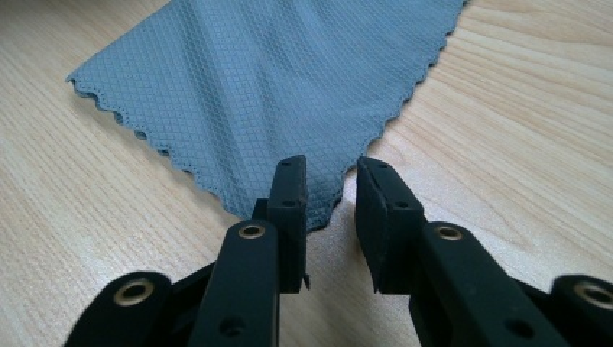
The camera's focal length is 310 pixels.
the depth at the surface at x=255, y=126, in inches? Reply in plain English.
Roughly 5.1 inches from the viewpoint.
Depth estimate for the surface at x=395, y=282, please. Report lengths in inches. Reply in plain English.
Depth: 3.0 inches.
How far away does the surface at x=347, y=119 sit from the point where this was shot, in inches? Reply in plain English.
Depth: 5.2 inches.
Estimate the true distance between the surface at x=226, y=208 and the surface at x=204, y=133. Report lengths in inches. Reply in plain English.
approx 1.4 inches
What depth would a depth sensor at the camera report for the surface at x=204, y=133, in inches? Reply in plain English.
The camera is 4.8 inches from the surface at x=204, y=133.
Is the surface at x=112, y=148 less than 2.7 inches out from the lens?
no
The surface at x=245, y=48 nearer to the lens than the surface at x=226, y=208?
no
